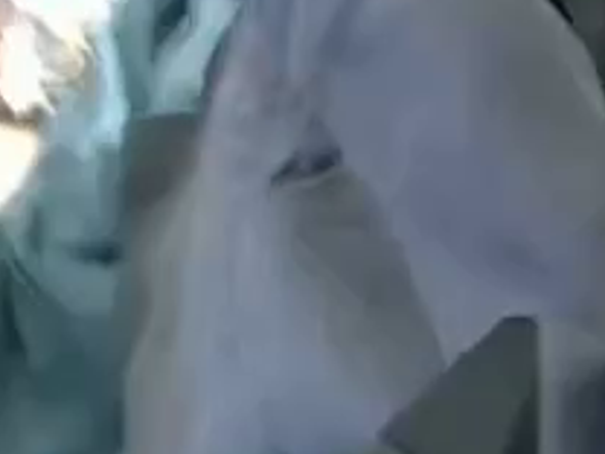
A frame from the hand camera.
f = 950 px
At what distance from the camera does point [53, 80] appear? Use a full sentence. Measured from the camera, point [53, 80] is 588 mm away.
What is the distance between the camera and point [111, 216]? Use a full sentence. Point [111, 216] sits 445 mm from the camera.
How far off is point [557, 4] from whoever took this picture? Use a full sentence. The range from the camera to point [557, 4] is 215 mm.
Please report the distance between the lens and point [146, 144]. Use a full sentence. Along the camera's viewing axis, point [146, 144] is 453 mm out.
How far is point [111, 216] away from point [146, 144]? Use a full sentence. The Euclidean distance from point [111, 216] to point [146, 144] measures 37 mm.
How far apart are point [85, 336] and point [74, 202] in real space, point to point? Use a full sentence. From point [85, 336] to point [74, 202] it is 60 mm.
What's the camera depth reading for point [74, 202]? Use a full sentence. Point [74, 202] has a depth from the camera of 449 mm.
